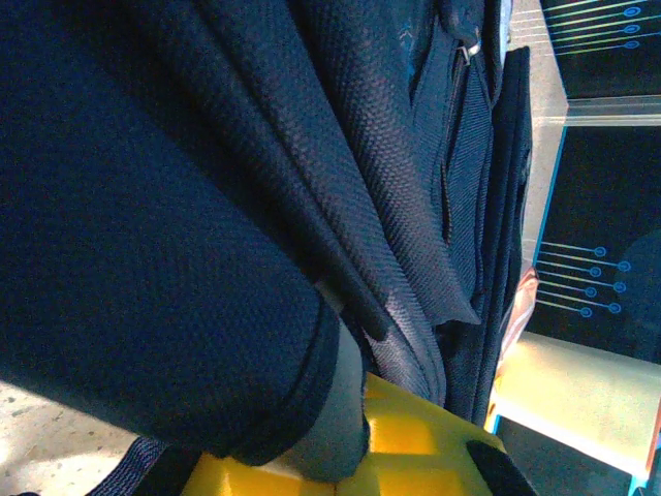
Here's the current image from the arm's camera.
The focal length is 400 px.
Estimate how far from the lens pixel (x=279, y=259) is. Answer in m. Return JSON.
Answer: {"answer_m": 0.065}
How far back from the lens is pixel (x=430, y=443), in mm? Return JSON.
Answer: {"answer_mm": 64}
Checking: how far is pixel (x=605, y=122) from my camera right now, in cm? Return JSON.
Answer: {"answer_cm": 72.1}
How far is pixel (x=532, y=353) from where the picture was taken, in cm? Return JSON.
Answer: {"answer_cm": 59.4}
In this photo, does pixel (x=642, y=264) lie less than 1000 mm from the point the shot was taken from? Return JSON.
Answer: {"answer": true}
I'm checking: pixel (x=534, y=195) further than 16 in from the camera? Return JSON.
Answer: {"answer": true}
